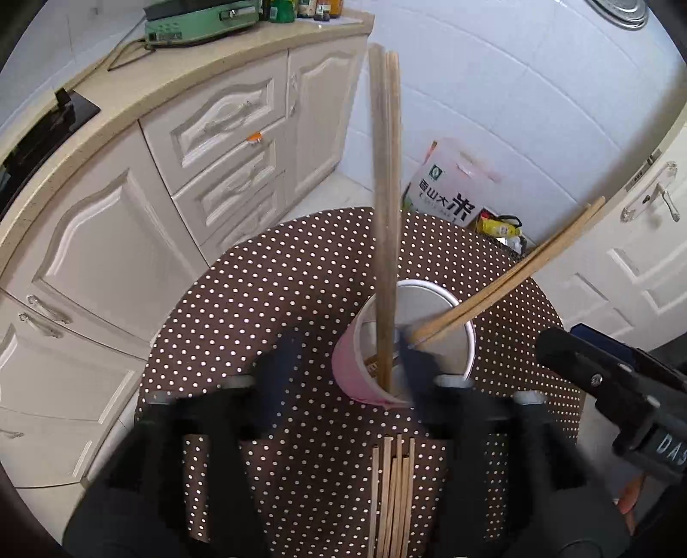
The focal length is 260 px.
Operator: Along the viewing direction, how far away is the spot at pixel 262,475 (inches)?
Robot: approximately 6.7 in
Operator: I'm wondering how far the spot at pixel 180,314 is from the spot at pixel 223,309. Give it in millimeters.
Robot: approximately 47 mm
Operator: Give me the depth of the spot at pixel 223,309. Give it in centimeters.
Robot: approximately 23.5 cm
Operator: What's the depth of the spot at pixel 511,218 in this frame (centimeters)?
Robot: approximately 88.7 cm
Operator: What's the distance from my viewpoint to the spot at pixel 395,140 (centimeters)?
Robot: approximately 10.7 cm
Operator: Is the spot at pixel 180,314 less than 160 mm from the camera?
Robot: no
